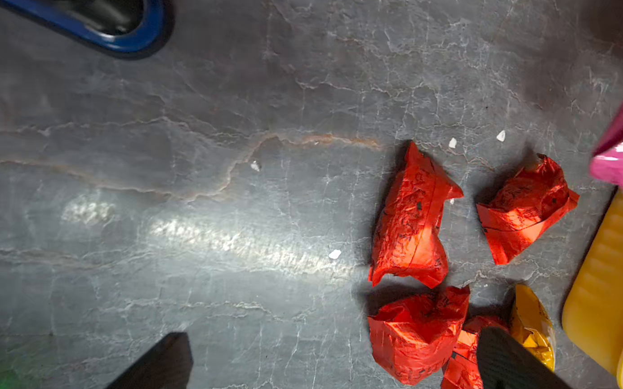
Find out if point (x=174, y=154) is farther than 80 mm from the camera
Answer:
Yes
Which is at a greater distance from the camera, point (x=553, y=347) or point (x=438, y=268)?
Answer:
Point (x=553, y=347)
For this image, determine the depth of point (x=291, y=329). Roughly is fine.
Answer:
218 mm
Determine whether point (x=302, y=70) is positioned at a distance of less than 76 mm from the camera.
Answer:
No
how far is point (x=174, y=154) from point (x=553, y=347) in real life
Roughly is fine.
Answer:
311 mm
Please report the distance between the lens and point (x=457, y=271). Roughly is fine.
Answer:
254 mm
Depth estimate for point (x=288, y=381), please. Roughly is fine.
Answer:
230 mm
